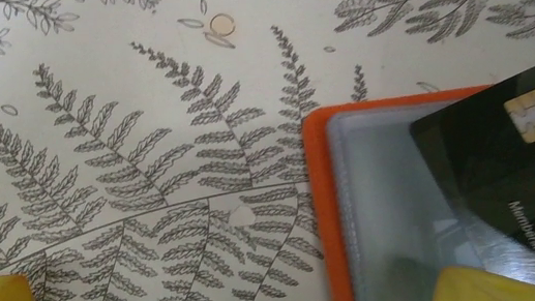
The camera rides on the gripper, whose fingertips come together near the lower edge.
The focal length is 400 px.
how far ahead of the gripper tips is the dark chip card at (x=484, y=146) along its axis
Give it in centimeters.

That'd be 2.2 centimeters.

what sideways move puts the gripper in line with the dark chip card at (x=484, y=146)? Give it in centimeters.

Just about 6.4 centimeters to the right.

